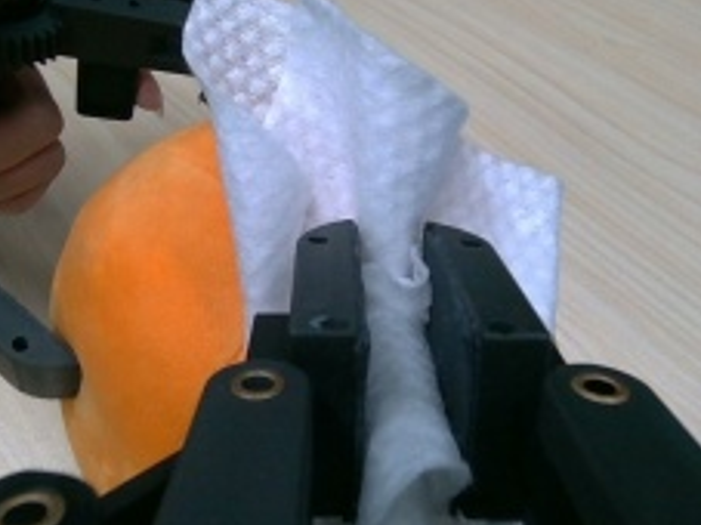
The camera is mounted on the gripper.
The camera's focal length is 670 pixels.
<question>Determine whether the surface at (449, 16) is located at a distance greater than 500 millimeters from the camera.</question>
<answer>no</answer>
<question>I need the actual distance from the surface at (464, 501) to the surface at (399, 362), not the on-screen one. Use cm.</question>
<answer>1.9 centimeters</answer>
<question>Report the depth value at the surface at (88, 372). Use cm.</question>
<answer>12.7 centimeters</answer>
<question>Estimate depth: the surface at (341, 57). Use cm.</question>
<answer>13.9 centimeters</answer>
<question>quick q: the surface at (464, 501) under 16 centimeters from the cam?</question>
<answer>yes</answer>
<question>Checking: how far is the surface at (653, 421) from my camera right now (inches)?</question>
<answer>2.5 inches</answer>
